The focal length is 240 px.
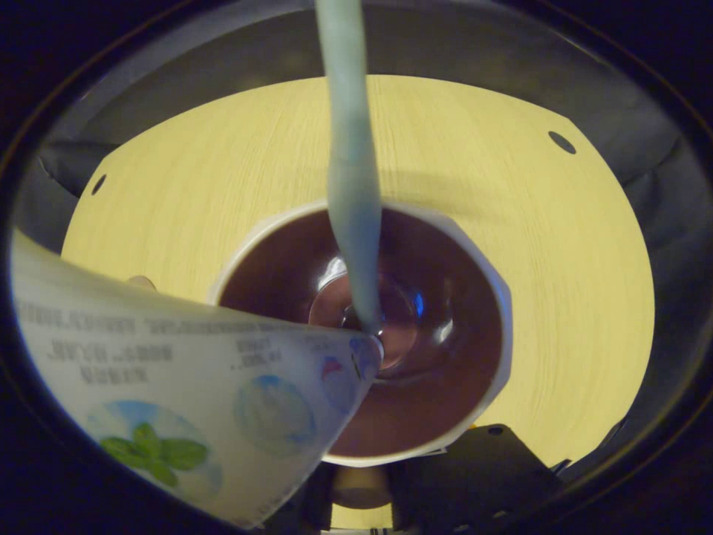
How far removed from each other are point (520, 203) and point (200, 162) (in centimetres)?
37.0

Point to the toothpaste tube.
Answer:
(183, 379)

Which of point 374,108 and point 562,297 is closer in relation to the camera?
point 562,297

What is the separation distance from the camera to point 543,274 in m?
0.175

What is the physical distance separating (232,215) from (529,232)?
28.8 centimetres

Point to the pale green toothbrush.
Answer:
(353,186)

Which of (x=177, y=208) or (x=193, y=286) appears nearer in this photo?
(x=193, y=286)

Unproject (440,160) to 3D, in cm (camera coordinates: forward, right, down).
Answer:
(20.5, 8.3, -12.2)

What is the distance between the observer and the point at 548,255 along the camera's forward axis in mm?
178

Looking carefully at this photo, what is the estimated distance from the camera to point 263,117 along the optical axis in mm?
234

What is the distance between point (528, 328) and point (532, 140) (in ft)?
0.940

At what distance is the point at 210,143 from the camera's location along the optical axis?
0.228 metres

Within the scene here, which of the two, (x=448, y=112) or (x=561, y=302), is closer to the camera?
(x=561, y=302)

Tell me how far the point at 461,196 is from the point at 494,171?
0.065m

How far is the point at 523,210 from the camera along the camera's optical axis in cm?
19.0

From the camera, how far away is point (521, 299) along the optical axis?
17.1 centimetres

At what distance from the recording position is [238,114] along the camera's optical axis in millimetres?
240

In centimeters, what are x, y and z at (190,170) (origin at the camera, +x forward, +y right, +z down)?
(21.8, -20.9, -13.9)

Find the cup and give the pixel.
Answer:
(480, 260)

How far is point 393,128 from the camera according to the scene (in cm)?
21.8
